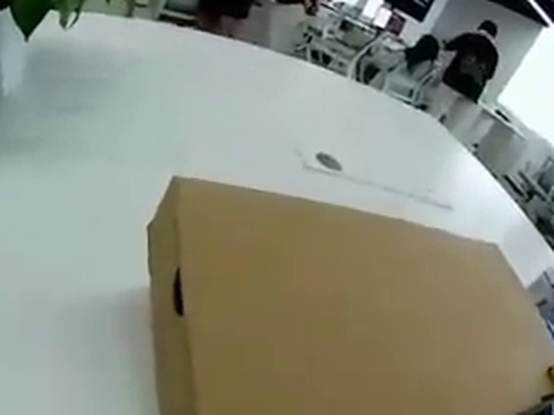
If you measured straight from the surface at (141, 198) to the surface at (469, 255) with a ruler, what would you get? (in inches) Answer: 10.6
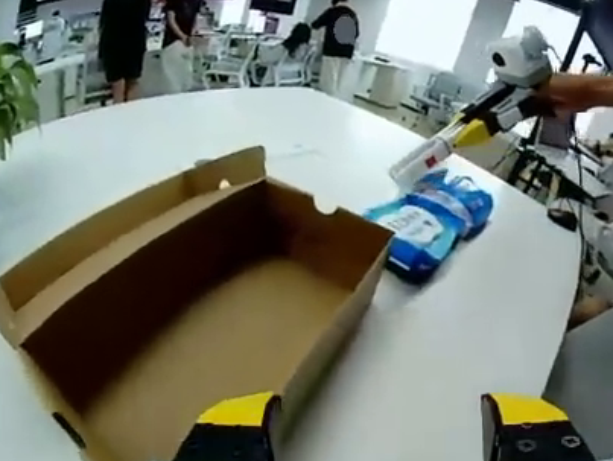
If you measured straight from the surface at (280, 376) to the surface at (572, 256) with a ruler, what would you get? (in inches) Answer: 24.5
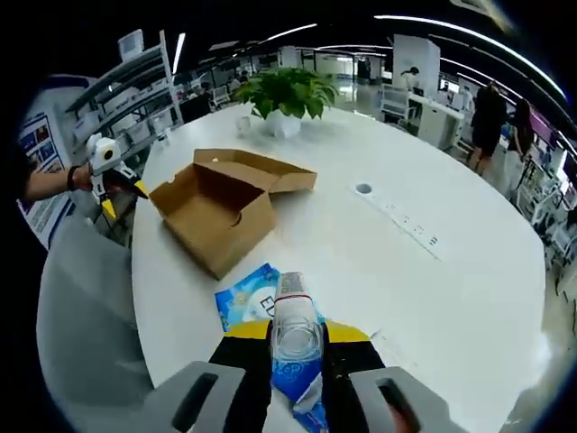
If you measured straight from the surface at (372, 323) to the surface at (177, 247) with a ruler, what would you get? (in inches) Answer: 16.0
